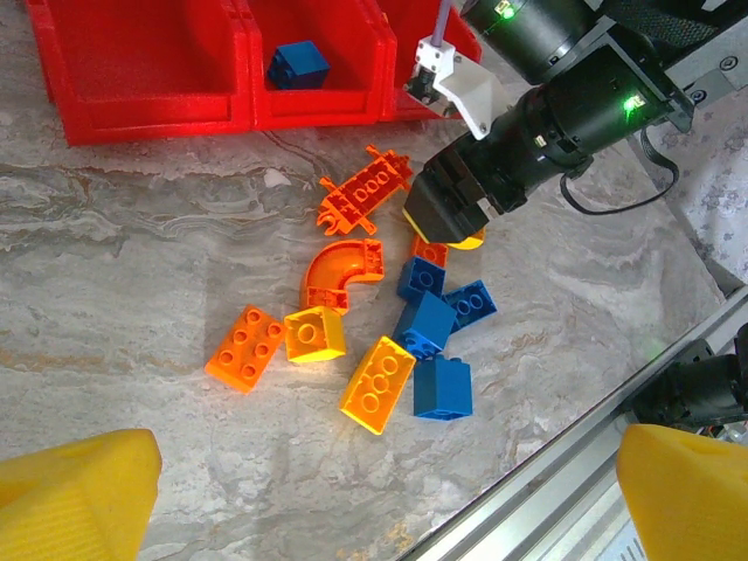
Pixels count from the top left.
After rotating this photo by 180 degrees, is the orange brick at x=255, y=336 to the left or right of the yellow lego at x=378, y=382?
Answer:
right
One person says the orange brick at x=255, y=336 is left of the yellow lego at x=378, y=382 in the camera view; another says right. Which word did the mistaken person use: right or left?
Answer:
right
